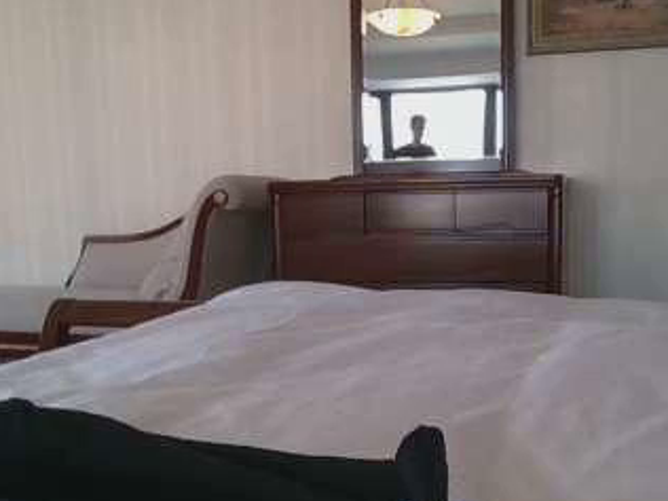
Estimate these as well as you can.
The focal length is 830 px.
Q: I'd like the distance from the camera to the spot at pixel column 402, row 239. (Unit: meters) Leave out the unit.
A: 3.234
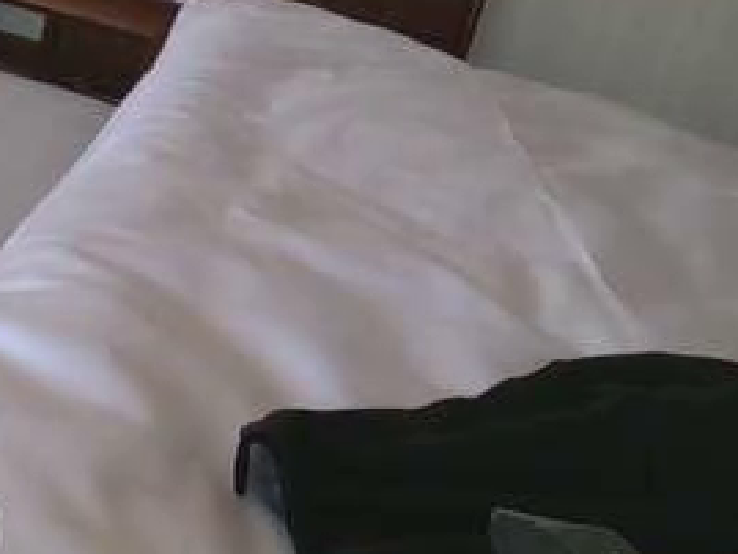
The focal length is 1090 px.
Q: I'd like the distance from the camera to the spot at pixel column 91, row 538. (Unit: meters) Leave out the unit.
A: 0.278
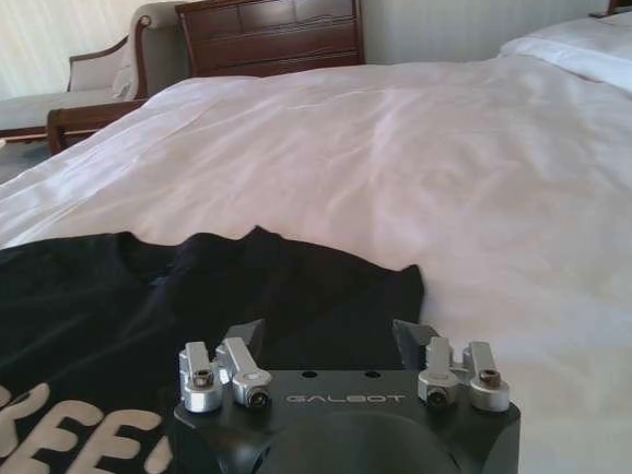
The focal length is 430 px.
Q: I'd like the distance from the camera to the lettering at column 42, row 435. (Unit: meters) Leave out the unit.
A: 0.263
